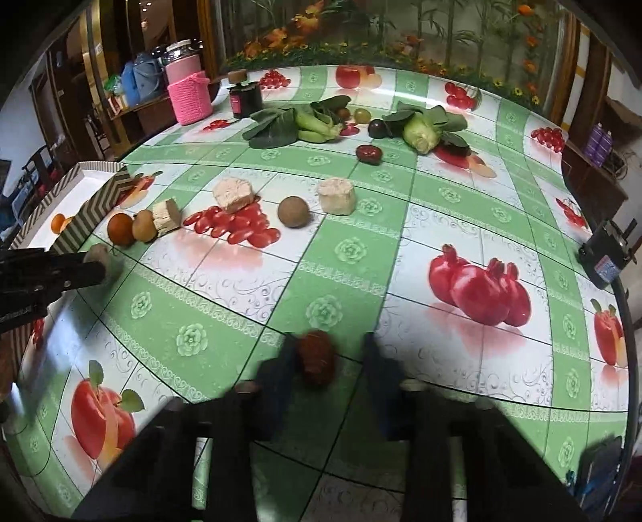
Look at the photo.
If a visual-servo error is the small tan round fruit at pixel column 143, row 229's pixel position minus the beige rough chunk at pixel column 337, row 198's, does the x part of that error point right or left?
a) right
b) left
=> b)
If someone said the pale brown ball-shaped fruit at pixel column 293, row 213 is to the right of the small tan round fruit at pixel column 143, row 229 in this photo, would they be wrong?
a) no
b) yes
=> a)
